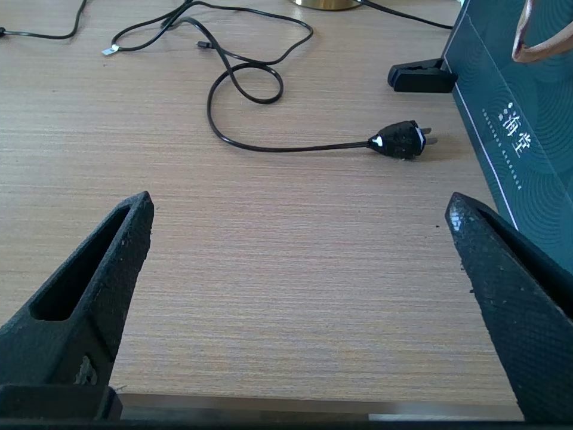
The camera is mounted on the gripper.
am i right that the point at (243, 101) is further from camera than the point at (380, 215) yep
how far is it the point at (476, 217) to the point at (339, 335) Best guess: 17.0 centimetres.
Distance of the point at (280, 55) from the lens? Estimated at 42.3 centimetres.
